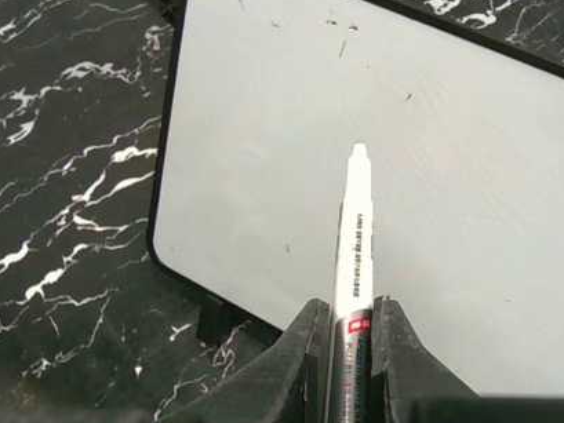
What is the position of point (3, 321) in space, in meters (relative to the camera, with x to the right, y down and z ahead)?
(-0.183, 0.074, 0.430)

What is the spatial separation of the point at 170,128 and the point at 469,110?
0.18 meters

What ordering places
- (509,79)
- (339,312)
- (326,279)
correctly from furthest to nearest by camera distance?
(326,279)
(509,79)
(339,312)

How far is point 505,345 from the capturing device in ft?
0.98

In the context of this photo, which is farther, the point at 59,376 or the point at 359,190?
the point at 59,376

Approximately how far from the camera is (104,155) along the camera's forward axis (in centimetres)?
50.0

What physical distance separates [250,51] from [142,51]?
10.31 inches

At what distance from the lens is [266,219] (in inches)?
13.89

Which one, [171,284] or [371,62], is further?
[171,284]

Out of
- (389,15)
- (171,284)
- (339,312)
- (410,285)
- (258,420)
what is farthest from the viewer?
(171,284)

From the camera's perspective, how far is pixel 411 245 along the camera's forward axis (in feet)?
1.01

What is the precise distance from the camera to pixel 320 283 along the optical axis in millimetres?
348

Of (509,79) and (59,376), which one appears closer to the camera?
(509,79)

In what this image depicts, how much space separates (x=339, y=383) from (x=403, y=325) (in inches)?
0.72

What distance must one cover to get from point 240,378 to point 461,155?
0.693 feet

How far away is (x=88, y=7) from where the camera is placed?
23.45 inches

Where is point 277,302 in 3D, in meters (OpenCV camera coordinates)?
(-0.001, 0.056, 0.369)

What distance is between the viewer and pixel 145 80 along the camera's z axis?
1.771ft

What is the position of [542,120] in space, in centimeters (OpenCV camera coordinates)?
(11.7, -4.1, 25.5)

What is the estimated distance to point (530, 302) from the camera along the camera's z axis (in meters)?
0.28

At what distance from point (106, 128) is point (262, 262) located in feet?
0.72

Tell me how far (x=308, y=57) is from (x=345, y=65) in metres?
0.02

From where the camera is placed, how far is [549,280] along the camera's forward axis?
0.28 metres
